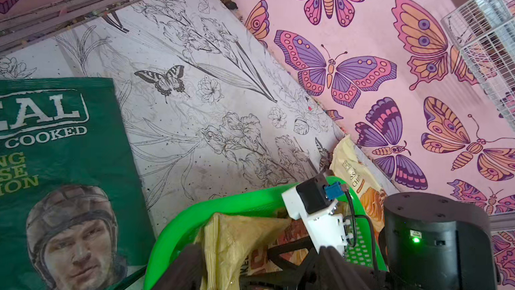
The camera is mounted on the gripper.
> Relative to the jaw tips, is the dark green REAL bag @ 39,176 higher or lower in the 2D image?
higher
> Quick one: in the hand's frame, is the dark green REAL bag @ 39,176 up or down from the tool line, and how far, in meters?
down 0.060
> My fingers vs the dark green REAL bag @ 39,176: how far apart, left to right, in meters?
left 0.234
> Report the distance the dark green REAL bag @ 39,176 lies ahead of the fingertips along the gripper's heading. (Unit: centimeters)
12.8
